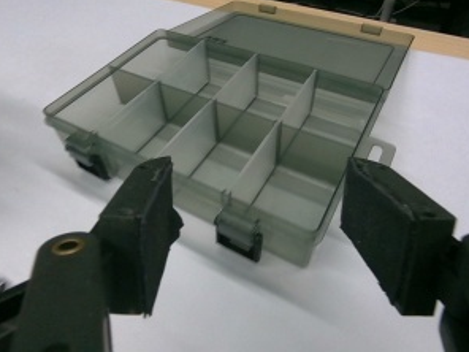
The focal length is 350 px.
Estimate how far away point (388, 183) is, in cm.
8.2
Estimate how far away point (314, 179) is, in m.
0.230
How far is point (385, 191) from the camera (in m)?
0.078
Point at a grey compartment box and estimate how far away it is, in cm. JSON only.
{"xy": [244, 94], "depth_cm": 27.2}
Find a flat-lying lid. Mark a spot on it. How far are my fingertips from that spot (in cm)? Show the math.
Where the fingertips would meet: pixel (256, 181), depth ~ 11.2 cm
Flat-lying lid: pixel (358, 51), depth ~ 33.1 cm
Ahead = object depth - fingertip depth = 33.1 - 11.2 = 21.9 cm
Right of the fingertips ~ 11.6 cm
Down from the fingertips ~ -11.2 cm
Distance = sqrt(ahead**2 + right**2 + down**2) = sqrt(21.9**2 + 11.6**2 + (-11.2)**2) = 27.2 cm
